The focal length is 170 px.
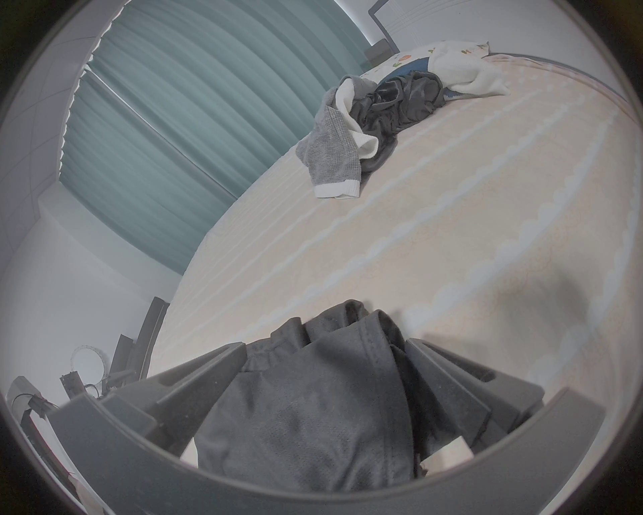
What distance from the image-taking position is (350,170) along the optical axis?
22.9 centimetres

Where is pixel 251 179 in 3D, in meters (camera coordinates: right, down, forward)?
(-0.628, -0.704, 1.426)

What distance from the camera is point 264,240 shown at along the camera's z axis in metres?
0.360

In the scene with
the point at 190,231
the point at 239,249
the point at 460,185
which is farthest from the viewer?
the point at 190,231

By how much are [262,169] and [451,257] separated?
1.595 m

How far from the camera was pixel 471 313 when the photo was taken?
0.087m

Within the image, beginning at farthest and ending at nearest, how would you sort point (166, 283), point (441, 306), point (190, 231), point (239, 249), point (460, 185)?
point (166, 283) > point (190, 231) > point (239, 249) > point (460, 185) > point (441, 306)

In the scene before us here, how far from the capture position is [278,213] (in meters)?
0.393

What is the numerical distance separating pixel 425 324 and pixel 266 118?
1.567 metres

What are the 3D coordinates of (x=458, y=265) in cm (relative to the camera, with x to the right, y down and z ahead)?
(10.2, 0.6, 10.8)

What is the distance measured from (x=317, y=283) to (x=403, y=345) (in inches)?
4.43

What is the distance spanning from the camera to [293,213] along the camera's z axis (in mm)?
337

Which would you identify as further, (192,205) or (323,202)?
(192,205)

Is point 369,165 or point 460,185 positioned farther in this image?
point 369,165

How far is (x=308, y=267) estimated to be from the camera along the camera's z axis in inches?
8.54

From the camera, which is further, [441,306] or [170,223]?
[170,223]

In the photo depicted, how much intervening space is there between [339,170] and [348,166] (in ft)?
0.061

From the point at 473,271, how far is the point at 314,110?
4.973 ft

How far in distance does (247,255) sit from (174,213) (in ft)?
6.043

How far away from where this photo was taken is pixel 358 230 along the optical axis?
19.5cm

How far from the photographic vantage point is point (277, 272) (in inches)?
10.06

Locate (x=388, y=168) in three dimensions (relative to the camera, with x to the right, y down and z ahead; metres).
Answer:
(0.098, -0.129, 0.225)

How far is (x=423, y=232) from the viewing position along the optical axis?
5.56 inches
